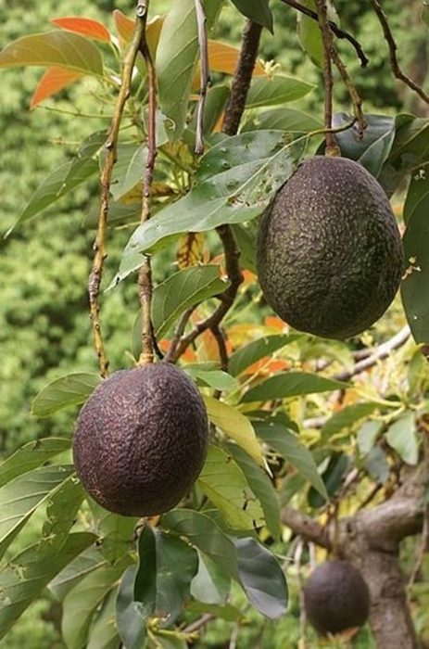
The distance from the camera to the green leaf at (220, 192) is 98.4 centimetres.
The physical width of the avocado at (329, 248) comes out to 8.4 centimetres.
A straight line from the green leaf at (220, 192) to the avocado at (329, 248) would be 8.5 centimetres long.
Judging from the image, the fruit stem at (105, 197) is about 20.9 centimetres long.
The camera sees the fruit stem at (105, 197) at a depth of 94.7 centimetres.
